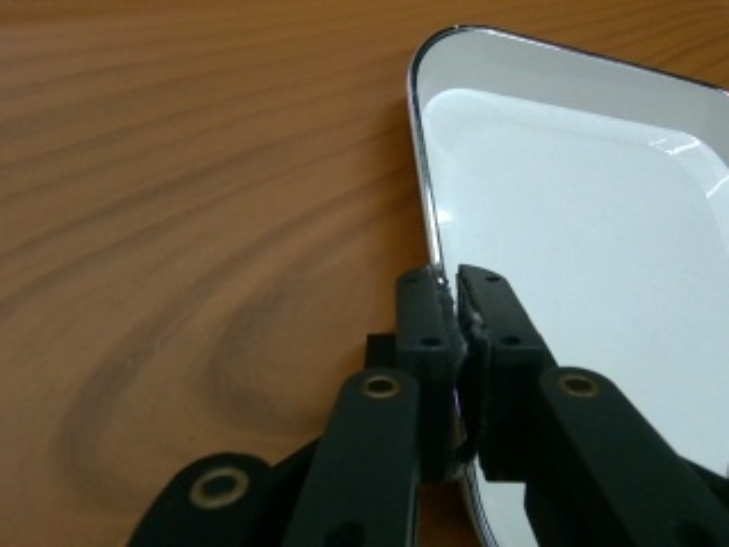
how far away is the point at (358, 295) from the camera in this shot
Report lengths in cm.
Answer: It's 12.4 centimetres away.
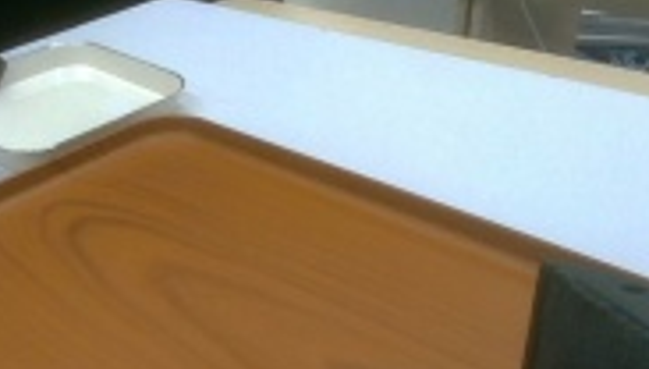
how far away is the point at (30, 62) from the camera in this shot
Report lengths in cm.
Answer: It's 58.7 centimetres away.
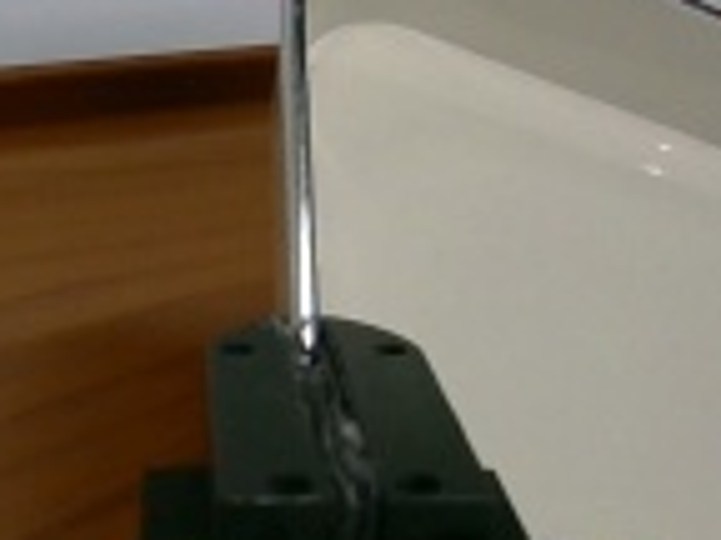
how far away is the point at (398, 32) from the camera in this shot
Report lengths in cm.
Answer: It's 16.6 centimetres away.
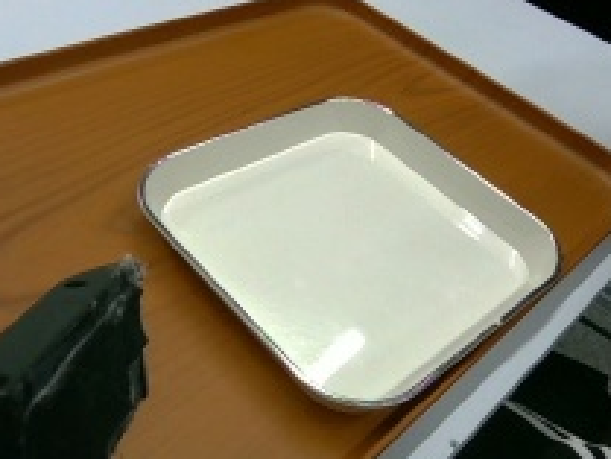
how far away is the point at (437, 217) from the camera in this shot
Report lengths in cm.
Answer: It's 32.1 centimetres away.
